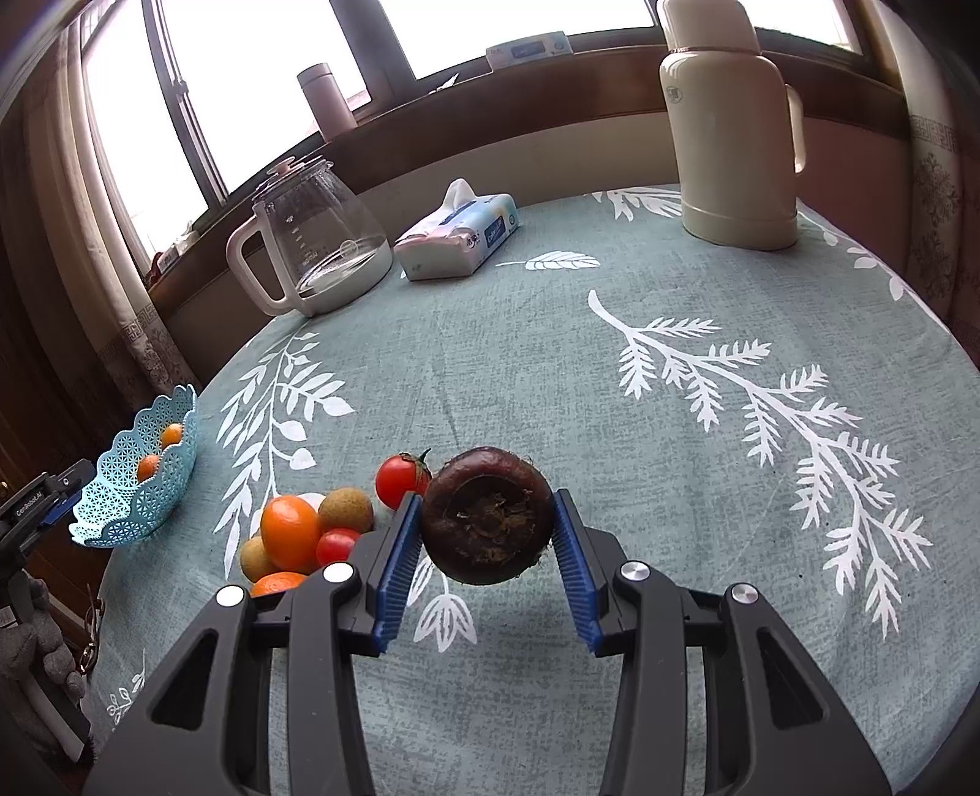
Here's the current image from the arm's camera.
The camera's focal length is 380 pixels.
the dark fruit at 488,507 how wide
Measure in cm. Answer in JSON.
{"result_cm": 3.9}

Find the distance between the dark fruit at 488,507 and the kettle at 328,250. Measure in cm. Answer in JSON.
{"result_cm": 44.2}

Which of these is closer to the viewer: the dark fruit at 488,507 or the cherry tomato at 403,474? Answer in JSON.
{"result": "dark fruit"}

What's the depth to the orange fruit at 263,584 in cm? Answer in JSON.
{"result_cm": 13.1}

